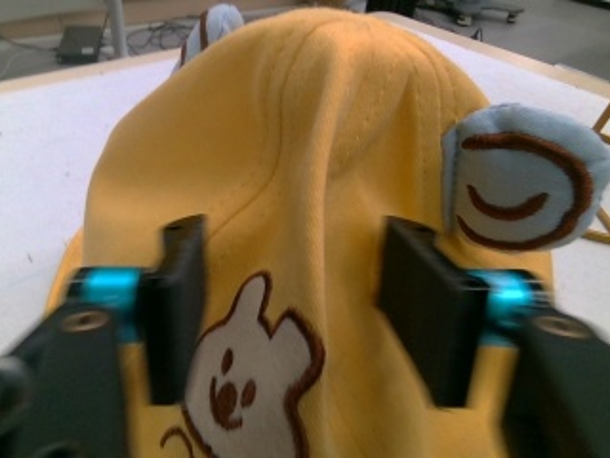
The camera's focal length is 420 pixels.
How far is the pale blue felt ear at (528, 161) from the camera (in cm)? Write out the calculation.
Real span ≈ 4.0 cm
Edge pixels: (528, 107), (528, 249)
Apparent span = 249 - 107 = 142 px
Distance from the camera = focal length · real span / apparent span = 420 · 4.0 / 142 = 11.8 cm
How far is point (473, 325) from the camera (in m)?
0.073
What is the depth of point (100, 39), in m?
2.161
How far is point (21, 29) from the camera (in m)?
2.213
